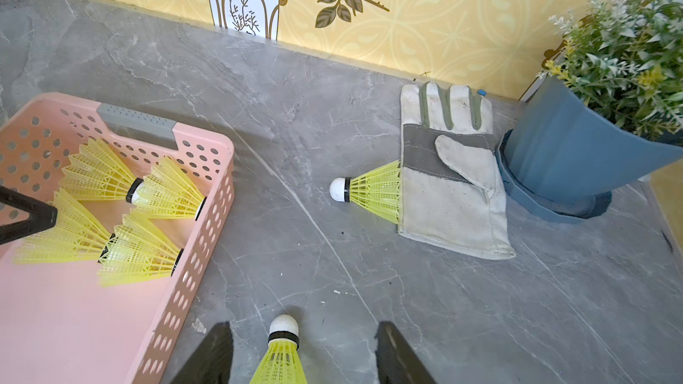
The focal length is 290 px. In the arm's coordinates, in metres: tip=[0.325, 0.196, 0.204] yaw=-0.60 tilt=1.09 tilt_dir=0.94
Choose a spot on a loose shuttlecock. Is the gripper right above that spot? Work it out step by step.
Loose shuttlecock: at (279, 373)
Spot straight below the gripper: (287, 374)
Error right in the picture ~ -0.006 m
Error up in the picture ~ 0.000 m
Picture right, in the arm's axes = (cos(yaw), sin(yaw)) = (cos(-0.60), sin(-0.60)) = (0.825, -0.565)
Picture up, in the arm's axes = (-sin(yaw), cos(yaw)) = (0.565, 0.825)
Move = error right * picture right + error up * picture up = -0.006 * (0.825, -0.565) + 0.000 * (0.565, 0.825) = (-0.005, 0.003) m
New position = tip + move = (0.325, 0.196) + (-0.005, 0.003) = (0.320, 0.199) m
Distance to move = sqrt((-0.005)**2 + 0.003**2) = 0.006 m
Lined up (within 0.02 m)? 0.006 < 0.02, so yes
